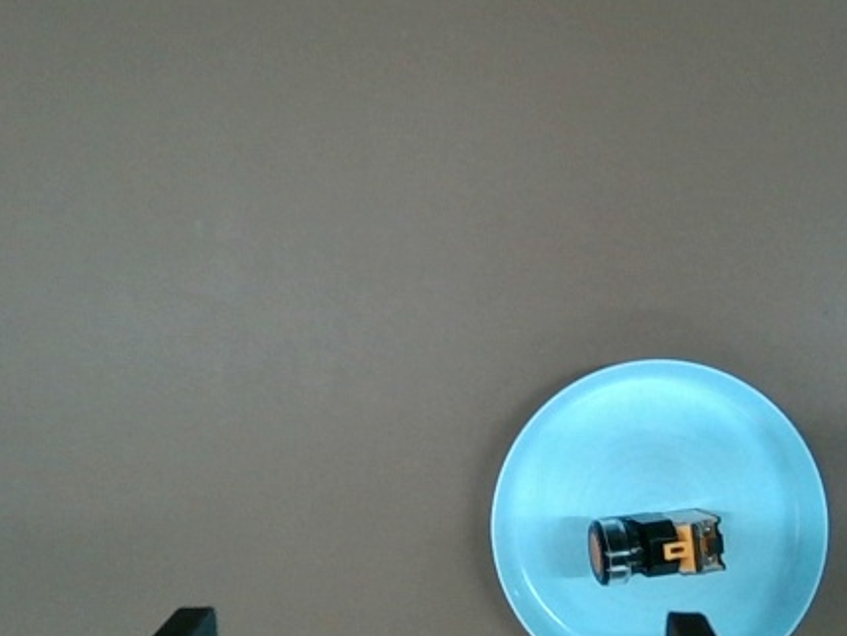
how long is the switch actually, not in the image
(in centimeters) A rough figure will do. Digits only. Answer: 7
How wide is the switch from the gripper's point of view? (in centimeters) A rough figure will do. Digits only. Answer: 3
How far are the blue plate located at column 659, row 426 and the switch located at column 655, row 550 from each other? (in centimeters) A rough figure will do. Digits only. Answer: 7
